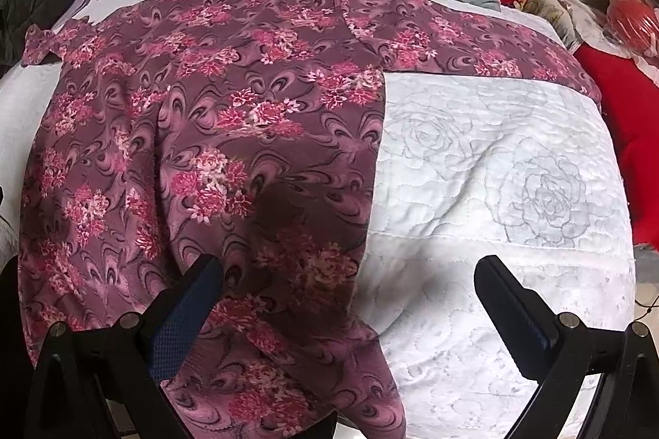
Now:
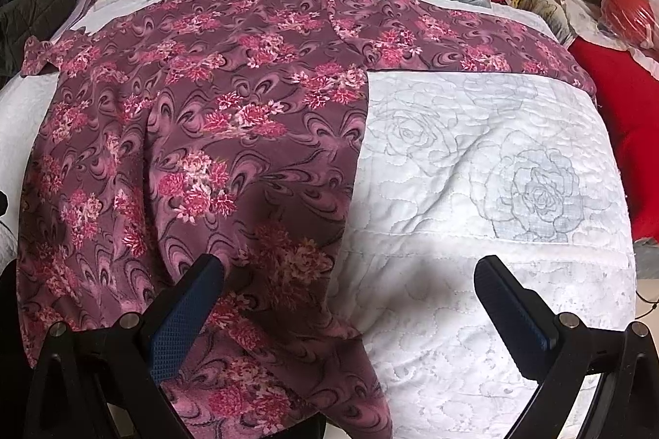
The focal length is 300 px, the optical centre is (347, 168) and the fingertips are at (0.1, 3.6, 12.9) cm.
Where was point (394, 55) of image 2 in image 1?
[410, 57]
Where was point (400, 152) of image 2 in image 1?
[417, 155]
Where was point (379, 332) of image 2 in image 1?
[396, 333]
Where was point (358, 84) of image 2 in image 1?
[376, 85]
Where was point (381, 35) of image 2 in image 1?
[396, 36]
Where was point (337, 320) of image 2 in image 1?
[358, 322]
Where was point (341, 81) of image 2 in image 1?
[358, 81]
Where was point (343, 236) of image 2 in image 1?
[366, 239]
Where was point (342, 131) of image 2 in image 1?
[360, 132]
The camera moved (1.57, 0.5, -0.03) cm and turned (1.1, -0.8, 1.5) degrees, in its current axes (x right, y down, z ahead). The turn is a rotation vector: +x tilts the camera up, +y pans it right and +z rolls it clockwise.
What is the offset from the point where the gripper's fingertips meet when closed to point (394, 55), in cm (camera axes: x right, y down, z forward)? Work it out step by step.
Same point in image 1: (410, 57)
Lens distortion: too large to triangulate
Depth ≈ 26.5 cm
Right of the camera ≈ 4.4 cm
Down from the camera ≈ -10.5 cm
Offset = (right, down, depth) − fingertips = (4.4, -10.5, 26.5) − (0.1, 3.6, 12.9) = (4.3, -14.1, 13.6) cm
Between the fingers? no
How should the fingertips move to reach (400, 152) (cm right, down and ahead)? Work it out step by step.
Same point in image 1: (417, 155)
Lens distortion: small
Corrected for the turn = (417, 155) rotated by (-1.1, 0.8, -1.5) degrees = (421, 159)
Disparity in x = 421 − 400 = 21 px
Pixels from centre = 421 − 347 = 74 px
Depth = (focal length × move right − pixels from centre × move ahead) ÷ disparity = (300 × 1.57 − 74 × (-0.03)) ÷ 21 = (471 − (-2.22)) ÷ 21 = 473.22 ÷ 21 = 22.5 cm
Right of the camera = (x − centre x) × depth ÷ focal length = (400 − 347) × 22.5 ÷ 300 = 4.0 cm
Down from the camera = (y − centre y) × depth ÷ focal length = (152 − 168) × 22.5 ÷ 300 = -1.2 cm
Offset = (right, down, depth) − fingertips = (4.0, -1.2, 22.5) − (0.1, 3.6, 12.9) = (3.9, -4.8, 9.6) cm
Between the fingers? no
